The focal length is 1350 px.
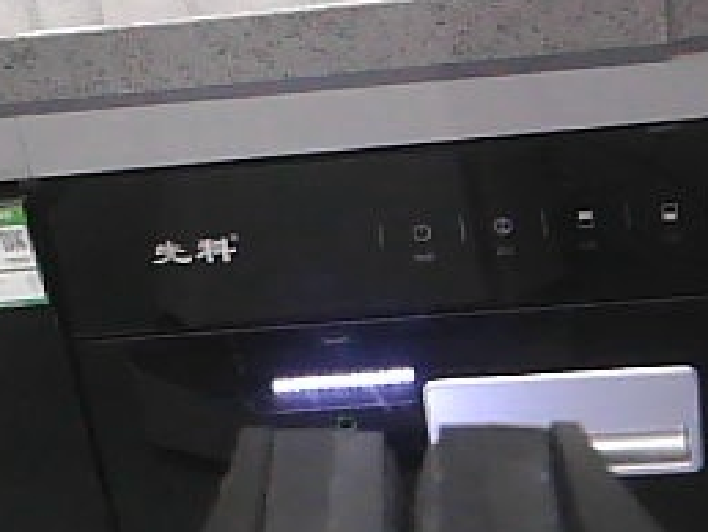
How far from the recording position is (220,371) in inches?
33.18

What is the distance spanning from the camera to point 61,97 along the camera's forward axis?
0.76 metres

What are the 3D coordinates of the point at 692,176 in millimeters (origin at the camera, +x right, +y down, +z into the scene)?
(190, -50, 752)

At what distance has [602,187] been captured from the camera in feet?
2.50

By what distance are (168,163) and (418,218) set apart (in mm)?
147

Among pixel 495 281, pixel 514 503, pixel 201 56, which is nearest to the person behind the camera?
pixel 514 503

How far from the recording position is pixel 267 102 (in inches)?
29.70

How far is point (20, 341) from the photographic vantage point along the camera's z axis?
2.756 feet

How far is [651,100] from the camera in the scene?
73.1cm

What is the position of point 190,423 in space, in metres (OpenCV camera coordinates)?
(-0.102, 0.098, 0.863)

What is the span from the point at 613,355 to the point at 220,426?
247mm

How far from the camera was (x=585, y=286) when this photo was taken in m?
0.79

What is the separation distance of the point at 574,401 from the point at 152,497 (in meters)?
0.28

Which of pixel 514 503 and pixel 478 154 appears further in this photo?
pixel 478 154

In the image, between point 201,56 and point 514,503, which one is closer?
point 514,503

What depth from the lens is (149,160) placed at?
78.2 cm

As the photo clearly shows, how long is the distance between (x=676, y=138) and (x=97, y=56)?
1.059 feet

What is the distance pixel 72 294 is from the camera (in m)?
0.83

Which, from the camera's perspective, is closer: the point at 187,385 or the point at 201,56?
the point at 201,56

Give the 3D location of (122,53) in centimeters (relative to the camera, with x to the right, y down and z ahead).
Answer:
(-12.7, -11.7, 74.1)

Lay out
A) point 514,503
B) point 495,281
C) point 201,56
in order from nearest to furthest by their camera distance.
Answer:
point 514,503, point 201,56, point 495,281

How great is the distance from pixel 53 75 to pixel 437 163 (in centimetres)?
21.9

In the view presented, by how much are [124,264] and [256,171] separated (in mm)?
103
